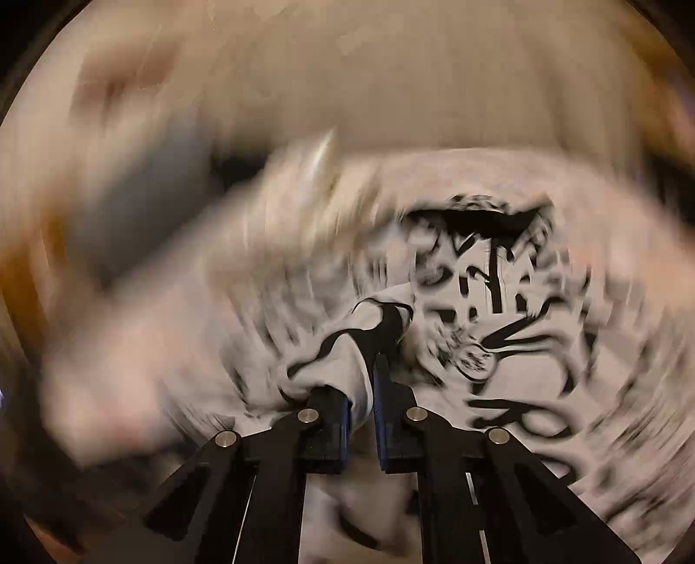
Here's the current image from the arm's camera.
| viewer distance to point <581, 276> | 0.294 m |
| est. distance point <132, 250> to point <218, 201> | 0.561 m |
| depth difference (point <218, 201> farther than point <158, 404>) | 0.961 m |
